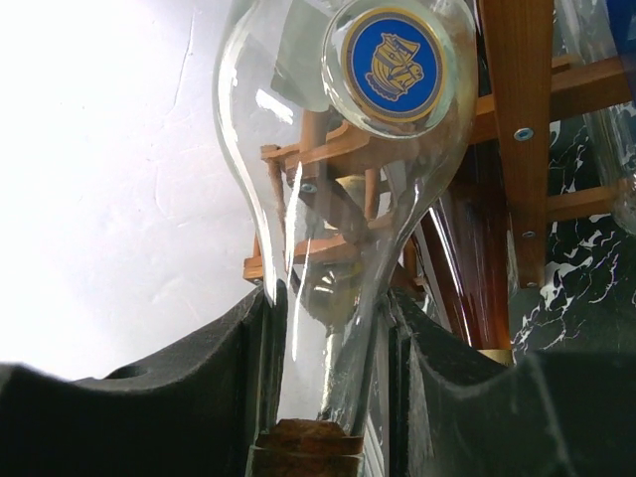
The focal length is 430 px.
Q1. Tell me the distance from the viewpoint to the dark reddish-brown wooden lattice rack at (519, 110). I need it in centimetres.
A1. About 15.8 centimetres.

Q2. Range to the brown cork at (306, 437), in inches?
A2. Close to 4.4 inches.

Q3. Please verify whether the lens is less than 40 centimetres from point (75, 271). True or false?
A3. false

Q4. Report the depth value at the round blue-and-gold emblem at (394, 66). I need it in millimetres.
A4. 114 millimetres, roughly.

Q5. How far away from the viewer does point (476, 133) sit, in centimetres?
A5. Roughly 18.6 centimetres from the viewpoint.

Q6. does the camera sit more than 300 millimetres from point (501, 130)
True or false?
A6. false

